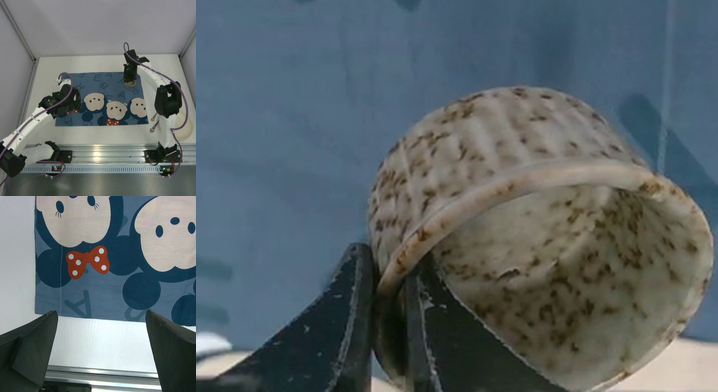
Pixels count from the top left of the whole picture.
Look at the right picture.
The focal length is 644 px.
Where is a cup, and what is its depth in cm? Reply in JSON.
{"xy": [540, 233], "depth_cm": 15.9}
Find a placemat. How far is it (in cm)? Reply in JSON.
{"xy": [213, 12], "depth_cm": 21.5}
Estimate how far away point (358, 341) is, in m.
0.090
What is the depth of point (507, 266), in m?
0.162
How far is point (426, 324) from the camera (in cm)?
9.5
